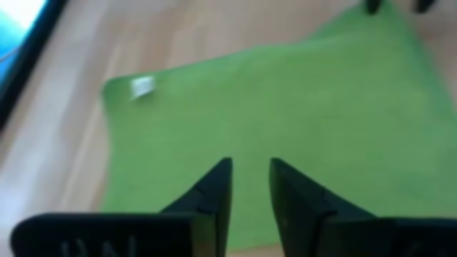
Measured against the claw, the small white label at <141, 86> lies left.
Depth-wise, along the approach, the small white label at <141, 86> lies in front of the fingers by 18.2 centimeters.
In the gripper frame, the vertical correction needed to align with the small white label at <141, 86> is 1.2 centimeters up.
